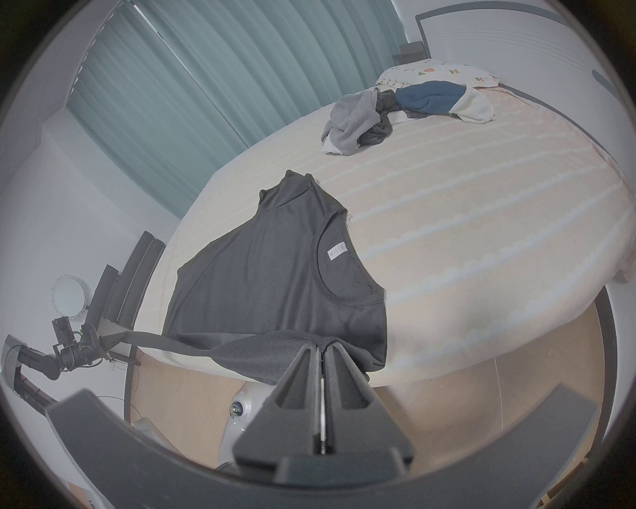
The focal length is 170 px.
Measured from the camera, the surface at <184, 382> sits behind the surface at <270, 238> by 16.5 inches.
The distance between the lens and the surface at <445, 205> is 9.0 inches.
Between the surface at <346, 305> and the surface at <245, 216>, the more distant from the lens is the surface at <245, 216>.
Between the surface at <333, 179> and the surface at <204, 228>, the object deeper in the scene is the surface at <204, 228>.
